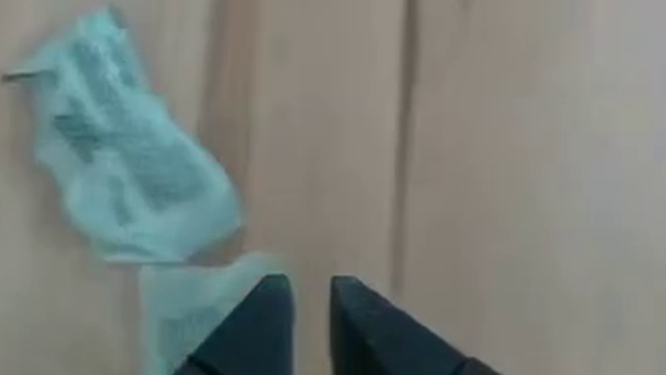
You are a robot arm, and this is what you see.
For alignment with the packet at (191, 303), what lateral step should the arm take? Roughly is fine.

Left 25 mm

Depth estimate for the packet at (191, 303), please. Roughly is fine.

Approx. 136 mm

